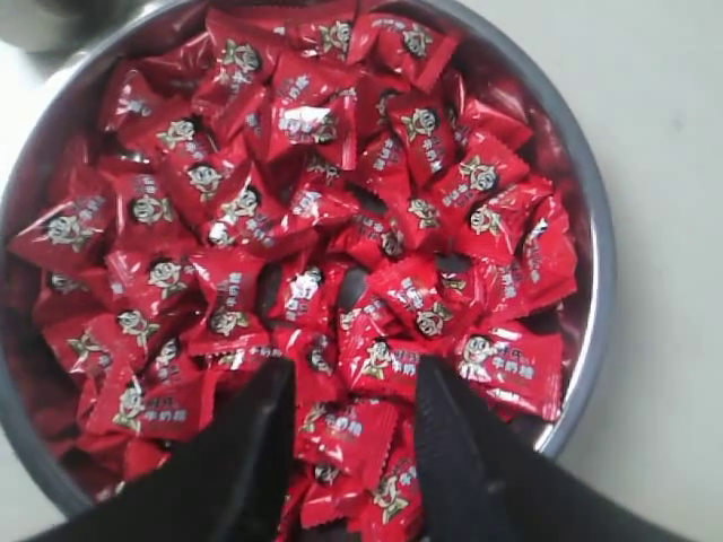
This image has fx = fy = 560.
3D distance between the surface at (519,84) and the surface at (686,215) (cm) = 9.7
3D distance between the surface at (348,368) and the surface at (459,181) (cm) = 8.8
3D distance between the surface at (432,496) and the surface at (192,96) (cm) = 19.4
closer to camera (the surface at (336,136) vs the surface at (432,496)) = surface at (432,496)
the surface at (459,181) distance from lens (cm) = 22.9
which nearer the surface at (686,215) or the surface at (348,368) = surface at (348,368)
